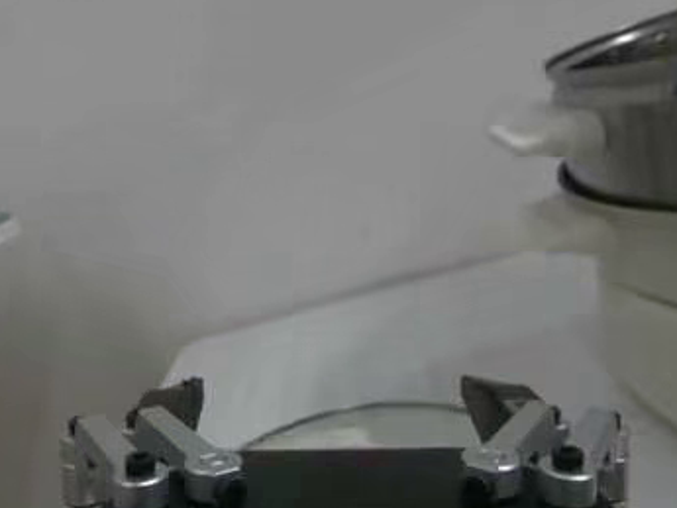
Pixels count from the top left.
**Question:** How much depth separates the spot at pixel (181, 126) from the spot at pixel (38, 493)? Report lengths in cm. Format: JSON
**Answer:** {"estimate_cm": 14.5}

**Question:** Identify the one closer to the camera: the spot at pixel (377, 430) or the spot at pixel (415, 118). Format: JSON
**Answer:** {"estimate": "spot at pixel (377, 430)"}

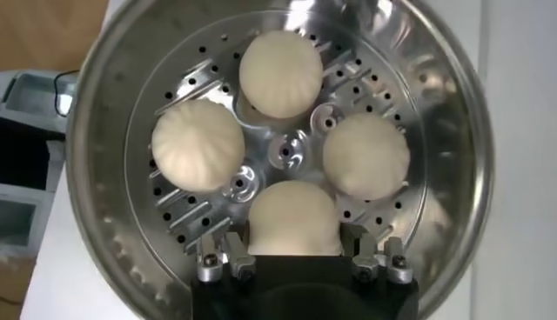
**Question:** How much depth separates the spot at pixel (475, 148) from the spot at pixel (209, 31)? Report lengths in cm. Format: JSON
**Answer:** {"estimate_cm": 4.7}

**Question:** Identify the one closer to the camera: the spot at pixel (221, 68) or the spot at pixel (193, 133). Format: JSON
**Answer:** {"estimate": "spot at pixel (193, 133)"}

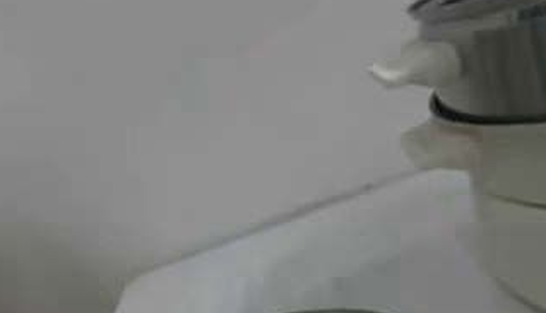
**Question:** Identify the one closer to the camera: the spot at pixel (332, 175) or the spot at pixel (536, 26). Format: JSON
**Answer:** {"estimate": "spot at pixel (536, 26)"}

